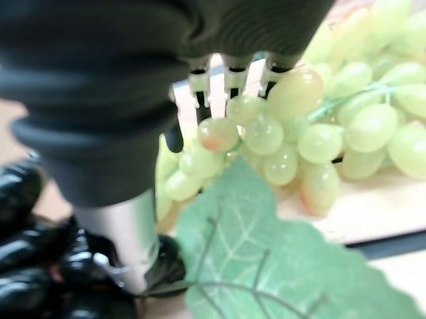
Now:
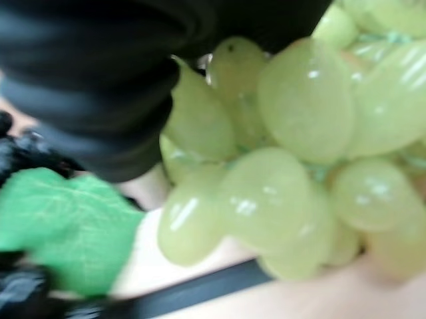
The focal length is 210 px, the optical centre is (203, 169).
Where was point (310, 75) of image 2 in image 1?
moved
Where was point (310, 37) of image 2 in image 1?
moved
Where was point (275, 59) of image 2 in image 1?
moved
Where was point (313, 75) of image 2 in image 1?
moved
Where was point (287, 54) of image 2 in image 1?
moved
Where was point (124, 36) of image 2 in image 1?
on the gripper
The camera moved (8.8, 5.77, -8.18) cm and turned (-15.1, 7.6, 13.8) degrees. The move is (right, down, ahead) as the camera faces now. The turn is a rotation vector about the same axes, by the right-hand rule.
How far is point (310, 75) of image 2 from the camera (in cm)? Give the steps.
In image 1: it moved, so can't triangulate
Depth ≈ 7.1 cm
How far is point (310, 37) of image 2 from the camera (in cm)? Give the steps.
In image 1: it moved, so can't triangulate
Depth ≈ 7.3 cm
